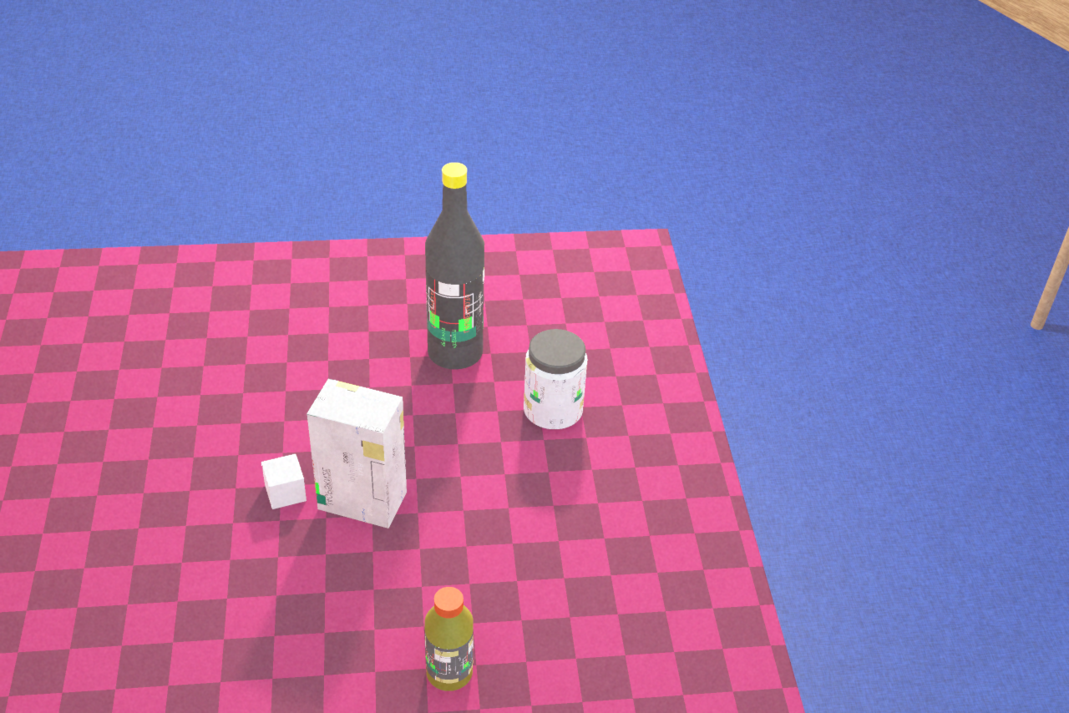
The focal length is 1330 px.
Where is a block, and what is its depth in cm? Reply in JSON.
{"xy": [284, 481], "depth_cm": 158.9}
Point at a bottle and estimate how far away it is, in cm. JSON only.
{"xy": [454, 278], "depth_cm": 169.0}
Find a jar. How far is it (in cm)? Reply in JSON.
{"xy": [554, 379], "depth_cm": 165.7}
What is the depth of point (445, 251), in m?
1.669
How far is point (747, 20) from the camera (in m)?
3.999
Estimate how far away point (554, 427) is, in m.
1.715
